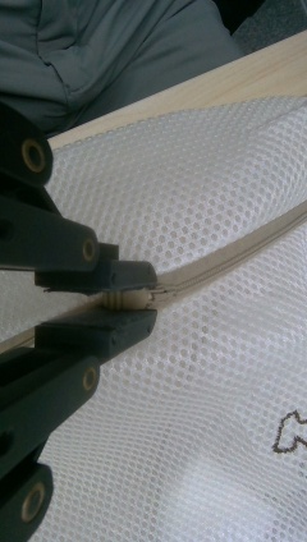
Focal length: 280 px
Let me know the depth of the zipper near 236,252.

Depth: 117 mm.

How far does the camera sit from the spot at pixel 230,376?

Maybe 119 mm.

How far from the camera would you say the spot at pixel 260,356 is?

I'd estimate 130 mm.

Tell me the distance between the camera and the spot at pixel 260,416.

Roughly 129 mm from the viewpoint.

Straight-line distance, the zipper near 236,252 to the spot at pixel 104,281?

Straight line: 65 mm.

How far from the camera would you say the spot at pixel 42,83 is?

The camera is 203 mm from the spot at pixel 42,83.

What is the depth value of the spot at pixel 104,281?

I'd estimate 74 mm.

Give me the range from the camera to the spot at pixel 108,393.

It's 112 mm away.

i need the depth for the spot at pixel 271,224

Roughly 127 mm from the viewpoint.

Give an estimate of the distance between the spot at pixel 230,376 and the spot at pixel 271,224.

About 70 mm.

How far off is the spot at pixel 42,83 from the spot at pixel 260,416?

Estimated: 255 mm.

